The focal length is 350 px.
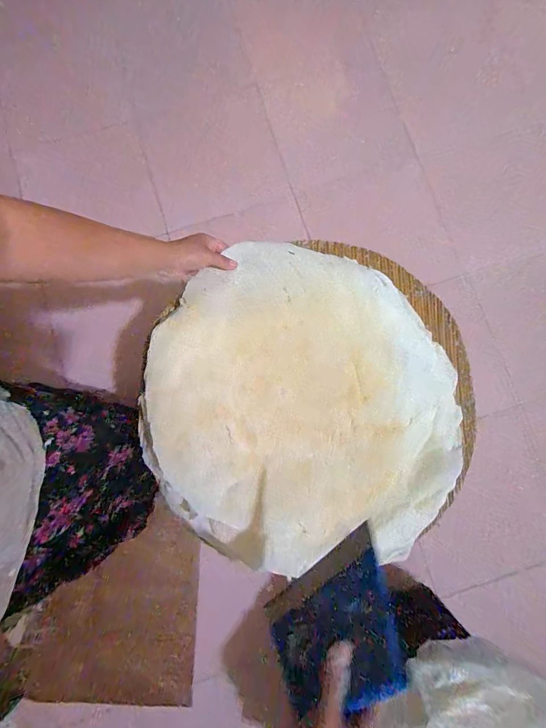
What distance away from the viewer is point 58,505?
61.4 centimetres

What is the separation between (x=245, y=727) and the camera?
826 millimetres

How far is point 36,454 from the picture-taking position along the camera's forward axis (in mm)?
520

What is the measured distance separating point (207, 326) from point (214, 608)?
104.9cm

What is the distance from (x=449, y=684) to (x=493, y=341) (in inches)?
24.69

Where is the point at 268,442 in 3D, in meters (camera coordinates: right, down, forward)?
(-0.008, 0.138, 0.608)

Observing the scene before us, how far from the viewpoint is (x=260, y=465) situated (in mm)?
596

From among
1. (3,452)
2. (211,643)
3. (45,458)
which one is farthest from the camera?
(211,643)

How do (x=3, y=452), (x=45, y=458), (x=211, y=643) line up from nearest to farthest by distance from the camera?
(x=3, y=452), (x=45, y=458), (x=211, y=643)

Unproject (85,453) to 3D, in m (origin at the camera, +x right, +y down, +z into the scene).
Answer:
(-0.346, 0.164, 0.637)

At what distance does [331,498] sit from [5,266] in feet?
1.782

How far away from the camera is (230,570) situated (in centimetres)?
130.4

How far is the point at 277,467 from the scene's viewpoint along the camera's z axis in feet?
1.960

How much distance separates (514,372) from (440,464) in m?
0.277

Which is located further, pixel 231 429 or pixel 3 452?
pixel 231 429

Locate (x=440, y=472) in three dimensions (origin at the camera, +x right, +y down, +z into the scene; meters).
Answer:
(0.283, 0.184, 0.584)

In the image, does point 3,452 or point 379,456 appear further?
point 379,456

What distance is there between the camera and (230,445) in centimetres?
60.2

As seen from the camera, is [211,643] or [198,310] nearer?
[198,310]

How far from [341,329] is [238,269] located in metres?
0.212

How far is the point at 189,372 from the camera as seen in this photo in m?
0.625

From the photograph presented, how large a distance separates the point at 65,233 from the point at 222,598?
1242 mm

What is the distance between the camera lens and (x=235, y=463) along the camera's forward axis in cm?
59.3
